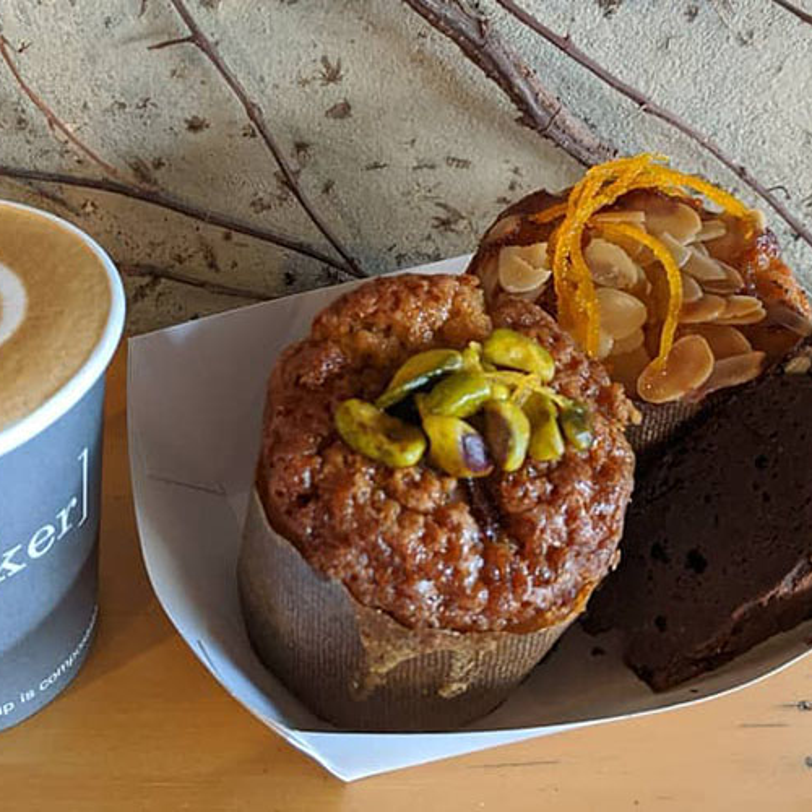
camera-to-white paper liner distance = 33.7 centimetres
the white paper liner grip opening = 11.4 centimetres
